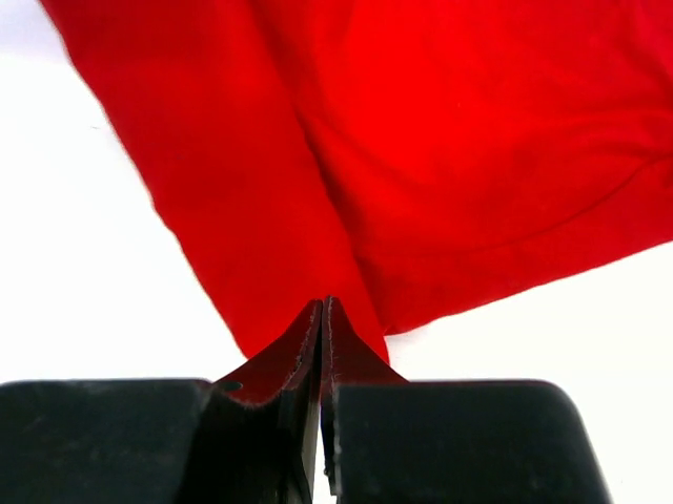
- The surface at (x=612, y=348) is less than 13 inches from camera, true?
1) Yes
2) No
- 1
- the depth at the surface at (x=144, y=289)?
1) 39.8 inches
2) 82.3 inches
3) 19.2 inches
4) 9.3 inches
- 4
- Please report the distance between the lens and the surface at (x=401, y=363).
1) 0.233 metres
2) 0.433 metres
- 1
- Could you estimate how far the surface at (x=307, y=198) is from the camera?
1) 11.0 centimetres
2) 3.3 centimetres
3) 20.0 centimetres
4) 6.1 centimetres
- 3
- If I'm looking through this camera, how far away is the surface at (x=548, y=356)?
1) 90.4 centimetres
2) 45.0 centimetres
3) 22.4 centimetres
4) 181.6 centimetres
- 3
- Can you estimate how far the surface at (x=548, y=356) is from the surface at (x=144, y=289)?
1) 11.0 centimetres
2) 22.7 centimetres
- 2
